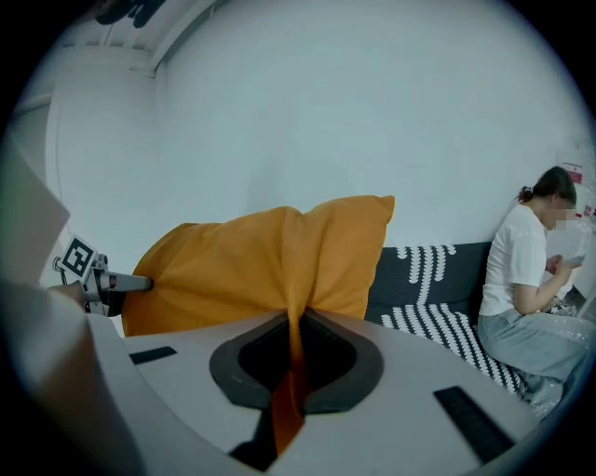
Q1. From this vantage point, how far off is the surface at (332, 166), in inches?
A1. 23.1in.

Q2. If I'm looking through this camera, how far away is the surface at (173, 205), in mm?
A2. 1087mm.

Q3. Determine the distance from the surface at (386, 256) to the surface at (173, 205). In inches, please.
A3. 69.0in.

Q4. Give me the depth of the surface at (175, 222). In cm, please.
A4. 111.5cm.

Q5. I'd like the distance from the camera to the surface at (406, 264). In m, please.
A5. 0.567m.

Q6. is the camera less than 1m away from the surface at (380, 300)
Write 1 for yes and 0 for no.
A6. 1

